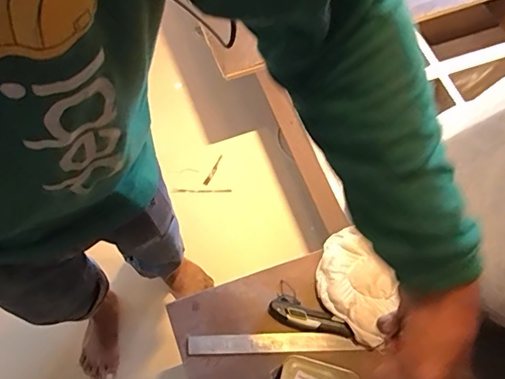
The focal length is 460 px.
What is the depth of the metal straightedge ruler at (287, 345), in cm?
77.0
